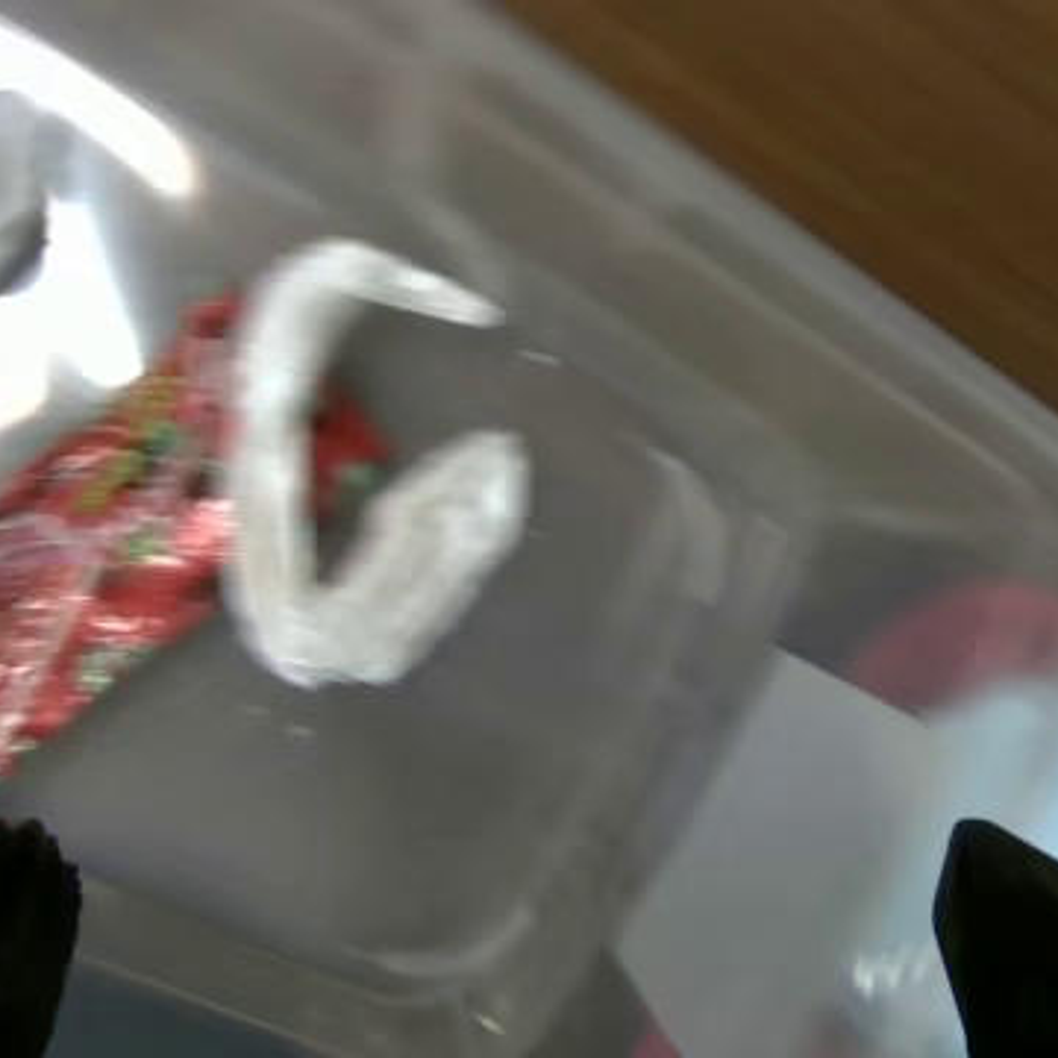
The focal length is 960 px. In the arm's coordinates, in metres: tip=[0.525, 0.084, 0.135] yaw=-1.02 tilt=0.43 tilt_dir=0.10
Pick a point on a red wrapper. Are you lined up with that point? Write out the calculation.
Red wrapper: pixel (89, 556)
Where the gripper would land: (397, 649)
Offset right in the image ≈ -0.065 m
Offset up in the image ≈ 0.021 m
Image right, in the arm's axes = (cos(yaw), sin(yaw)) = (cos(-1.02), sin(-1.02)) = (0.523, -0.852)
Image up, in the arm's axes = (-sin(yaw), cos(yaw)) = (0.852, 0.523)
Move = offset right × image right + offset up × image up = -0.065 × (0.523, -0.852) + 0.021 × (0.852, 0.523) = (-0.016, 0.066) m
New position = tip + move = (0.525, 0.084) + (-0.016, 0.066) = (0.509, 0.150) m
Distance to move = √((-0.016)² + 0.066²) = 0.068 m
Lined up (within 0.02 m)? 0.068 ≥ 0.02, so no
